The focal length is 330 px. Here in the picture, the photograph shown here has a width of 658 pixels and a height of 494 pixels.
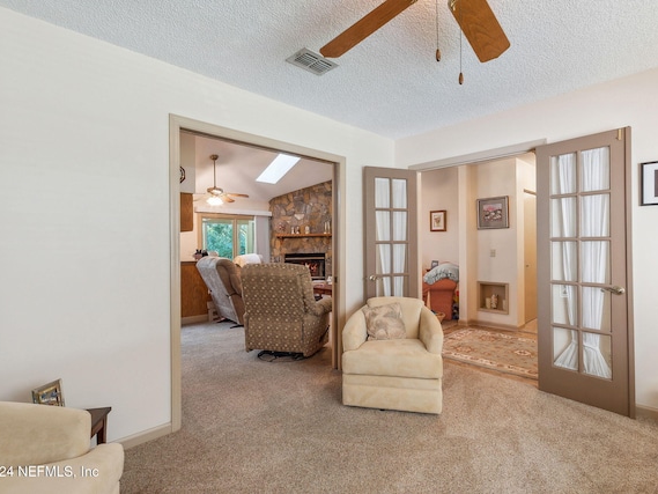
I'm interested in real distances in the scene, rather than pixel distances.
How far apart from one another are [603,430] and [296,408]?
2175 millimetres

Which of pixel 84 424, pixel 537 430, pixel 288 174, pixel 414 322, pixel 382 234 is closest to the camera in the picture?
pixel 84 424

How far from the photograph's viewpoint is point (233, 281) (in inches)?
202

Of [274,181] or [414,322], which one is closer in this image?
[414,322]

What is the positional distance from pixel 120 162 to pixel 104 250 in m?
0.57

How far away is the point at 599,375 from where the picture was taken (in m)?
2.53

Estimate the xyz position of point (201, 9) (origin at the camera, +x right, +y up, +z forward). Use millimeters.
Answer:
(-685, 1281, 1811)

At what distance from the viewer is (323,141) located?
3.32 metres

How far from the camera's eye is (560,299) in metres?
2.76

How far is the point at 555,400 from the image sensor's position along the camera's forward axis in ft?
8.66

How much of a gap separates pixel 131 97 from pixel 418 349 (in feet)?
8.84

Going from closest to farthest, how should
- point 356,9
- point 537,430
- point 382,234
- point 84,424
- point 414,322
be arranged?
1. point 84,424
2. point 356,9
3. point 537,430
4. point 414,322
5. point 382,234

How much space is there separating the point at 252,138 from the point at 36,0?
1.39 metres

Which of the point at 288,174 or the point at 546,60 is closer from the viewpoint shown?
the point at 546,60

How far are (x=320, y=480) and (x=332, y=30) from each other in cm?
256

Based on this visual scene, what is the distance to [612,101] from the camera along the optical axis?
2.51 m

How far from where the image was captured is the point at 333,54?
1.68 metres

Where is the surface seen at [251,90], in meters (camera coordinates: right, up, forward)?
(-0.63, 1.29, 2.74)

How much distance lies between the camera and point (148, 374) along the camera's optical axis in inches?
89.8

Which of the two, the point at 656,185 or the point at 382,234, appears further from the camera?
the point at 382,234

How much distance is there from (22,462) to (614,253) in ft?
11.9

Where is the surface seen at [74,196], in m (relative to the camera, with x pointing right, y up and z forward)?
(-1.51, 0.30, 2.02)

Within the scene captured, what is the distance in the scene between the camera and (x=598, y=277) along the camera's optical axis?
2.55 m
